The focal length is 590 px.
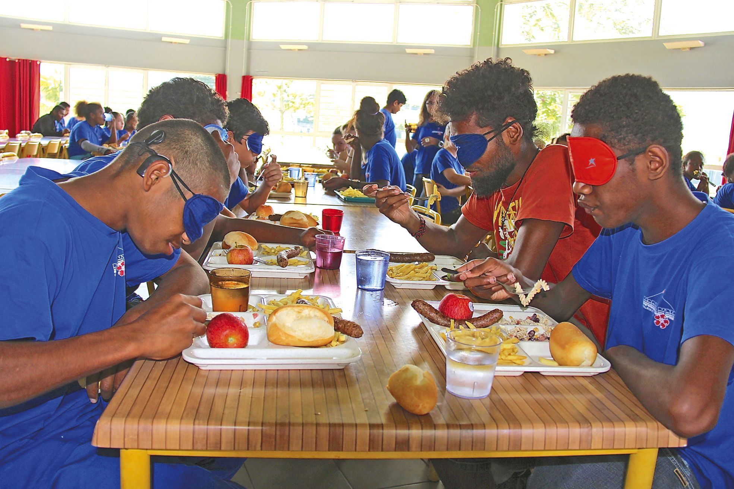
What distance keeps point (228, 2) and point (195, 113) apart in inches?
520

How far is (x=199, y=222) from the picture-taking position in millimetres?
1504

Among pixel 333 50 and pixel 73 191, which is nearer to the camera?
pixel 73 191

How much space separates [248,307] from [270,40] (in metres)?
14.2

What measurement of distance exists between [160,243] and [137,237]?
0.20 ft

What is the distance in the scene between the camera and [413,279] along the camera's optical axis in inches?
88.1

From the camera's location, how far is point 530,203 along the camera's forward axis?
2.31 meters

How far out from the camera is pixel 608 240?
1914 mm

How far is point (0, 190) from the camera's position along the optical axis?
4.06 metres

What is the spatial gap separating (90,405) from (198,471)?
37 centimetres

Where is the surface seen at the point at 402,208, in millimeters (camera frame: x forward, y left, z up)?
(2717, -161, 168)

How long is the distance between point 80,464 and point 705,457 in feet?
4.93

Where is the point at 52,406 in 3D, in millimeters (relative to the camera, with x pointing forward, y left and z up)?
(1488, 791, -408)

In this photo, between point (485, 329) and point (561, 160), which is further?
point (561, 160)

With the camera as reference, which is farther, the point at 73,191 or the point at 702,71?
the point at 702,71

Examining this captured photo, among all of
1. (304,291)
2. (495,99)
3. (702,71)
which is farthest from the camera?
(702,71)

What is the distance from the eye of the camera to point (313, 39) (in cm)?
1471

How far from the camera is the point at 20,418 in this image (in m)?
1.42

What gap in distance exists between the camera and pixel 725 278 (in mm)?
1378

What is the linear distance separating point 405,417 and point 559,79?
43.7ft

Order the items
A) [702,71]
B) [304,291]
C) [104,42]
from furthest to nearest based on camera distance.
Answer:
[104,42], [702,71], [304,291]

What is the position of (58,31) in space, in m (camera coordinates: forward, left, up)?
(14.12, 7.36, 5.08)

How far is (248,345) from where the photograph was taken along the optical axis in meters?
1.42
